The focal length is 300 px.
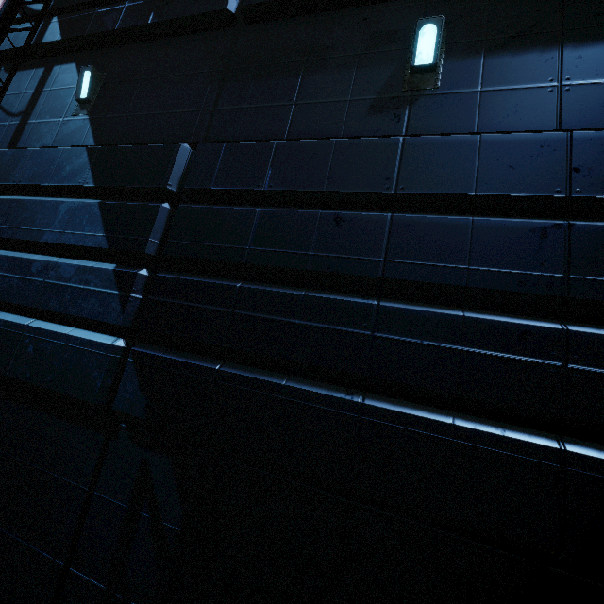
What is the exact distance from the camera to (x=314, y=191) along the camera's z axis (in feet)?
11.2

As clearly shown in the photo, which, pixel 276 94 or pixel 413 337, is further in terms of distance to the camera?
pixel 276 94

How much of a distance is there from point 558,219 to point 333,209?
209 cm

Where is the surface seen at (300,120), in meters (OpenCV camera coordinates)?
(-0.02, -2.42, 4.02)

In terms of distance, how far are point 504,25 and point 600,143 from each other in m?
2.03

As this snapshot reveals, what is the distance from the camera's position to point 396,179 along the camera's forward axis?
3.19 m

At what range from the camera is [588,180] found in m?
2.69

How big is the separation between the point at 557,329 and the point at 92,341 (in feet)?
15.8

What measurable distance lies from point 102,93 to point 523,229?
6856 mm

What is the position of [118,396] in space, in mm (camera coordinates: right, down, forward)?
(-2062, 1065, 3393)

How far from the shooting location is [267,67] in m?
4.44

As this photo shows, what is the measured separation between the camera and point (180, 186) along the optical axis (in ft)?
13.7

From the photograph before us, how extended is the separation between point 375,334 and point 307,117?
3.05 m

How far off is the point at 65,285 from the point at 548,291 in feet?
18.0

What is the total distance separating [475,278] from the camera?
2.73m

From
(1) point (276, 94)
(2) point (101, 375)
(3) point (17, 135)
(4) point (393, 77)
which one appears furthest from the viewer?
(3) point (17, 135)

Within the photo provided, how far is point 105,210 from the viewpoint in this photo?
167 inches

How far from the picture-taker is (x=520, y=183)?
112 inches

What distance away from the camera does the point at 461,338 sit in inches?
104

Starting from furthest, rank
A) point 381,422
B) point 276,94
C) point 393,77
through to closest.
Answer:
1. point 276,94
2. point 393,77
3. point 381,422

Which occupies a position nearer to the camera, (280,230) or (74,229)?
(280,230)

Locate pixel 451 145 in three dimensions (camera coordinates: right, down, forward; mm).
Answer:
(1548, -1616, 3125)

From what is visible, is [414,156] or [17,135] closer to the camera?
[414,156]
